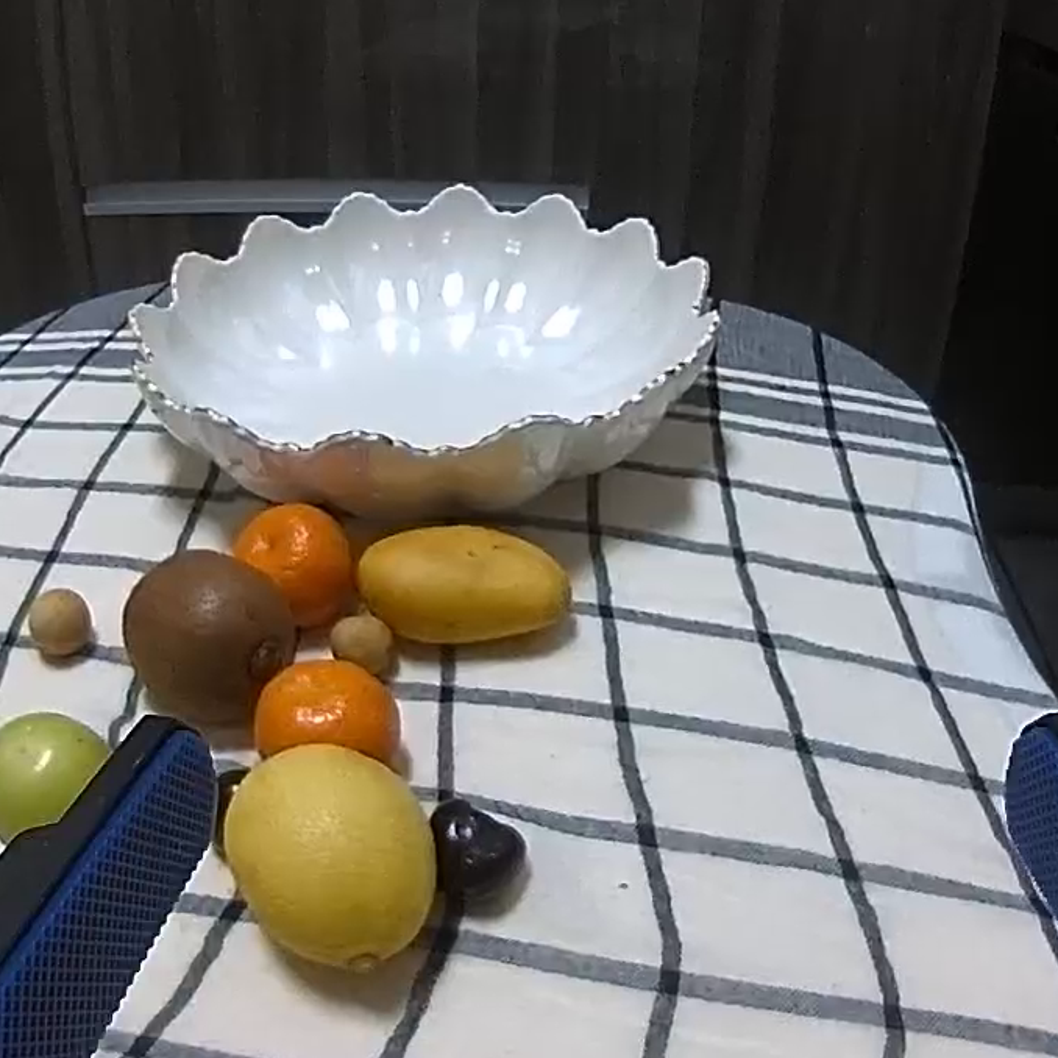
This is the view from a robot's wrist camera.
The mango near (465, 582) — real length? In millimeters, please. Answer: Roughly 77mm
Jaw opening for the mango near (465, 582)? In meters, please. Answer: Roughly 0.045m
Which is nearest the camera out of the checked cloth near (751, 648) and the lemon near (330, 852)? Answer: The lemon
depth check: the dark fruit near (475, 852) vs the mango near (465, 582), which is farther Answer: The mango
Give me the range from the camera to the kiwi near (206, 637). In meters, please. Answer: Roughly 0.283m
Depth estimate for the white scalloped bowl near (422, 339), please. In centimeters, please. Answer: Roughly 53.9cm
